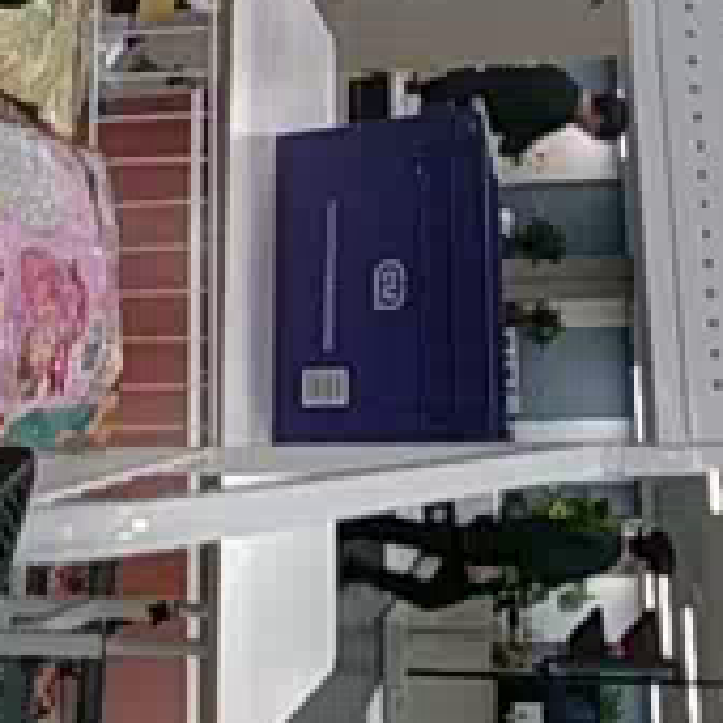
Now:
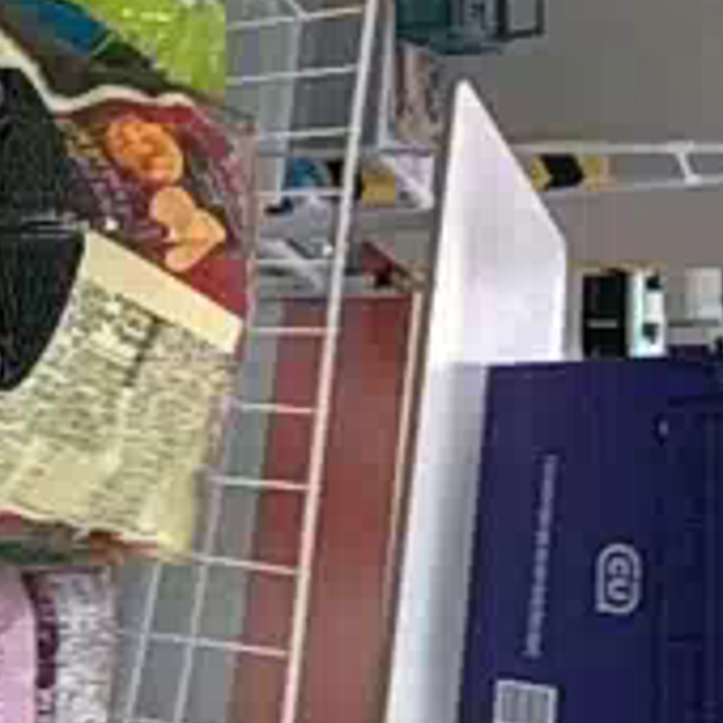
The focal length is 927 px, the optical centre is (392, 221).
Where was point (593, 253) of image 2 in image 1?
[358, 47]
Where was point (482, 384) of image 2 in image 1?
[273, 150]
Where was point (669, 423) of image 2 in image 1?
[422, 165]
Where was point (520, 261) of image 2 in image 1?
[297, 51]
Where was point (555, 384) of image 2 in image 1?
[332, 145]
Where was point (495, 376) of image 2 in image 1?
[282, 143]
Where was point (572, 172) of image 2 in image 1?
out of view
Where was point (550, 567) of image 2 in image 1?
[337, 284]
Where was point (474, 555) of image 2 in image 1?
[276, 283]
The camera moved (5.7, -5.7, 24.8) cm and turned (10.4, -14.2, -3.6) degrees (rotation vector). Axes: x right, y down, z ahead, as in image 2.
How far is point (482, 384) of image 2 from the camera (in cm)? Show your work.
Same point in image 1: (273, 150)
Lens distortion: small
Corrected for the turn = (273, 150) rotated by (-10.4, 14.2, 3.6) degrees = (504, 319)
Shift in y = 319 - 384 = -65 px
Pixels from centre = 319 - 221 = 98 px
Depth = (focal length * move down - pixels from centre * move ahead) / shift = (927 * (-5.7) - 98 * 24.8) / (-65) = (-5283.9 - 2430.4) / (-65) = -7714.3 / (-65) = 118.7 cm
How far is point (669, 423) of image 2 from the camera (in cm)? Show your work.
Same point in image 1: (422, 165)
Lens distortion: small
Corrected for the turn = (422, 165) rotated by (-10.4, 14.2, 3.6) degrees = (658, 345)
Shift in y = 345 - 423 = -78 px
Pixels from centre = 345 - 221 = 124 px
Depth = (focal length * move down - pixels from centre * move ahead) / shift = (927 * (-5.7) - 124 * 24.8) / (-78) = (-5283.9 - 3075.2) / (-78) = -8359.1 / (-78) = 107.2 cm
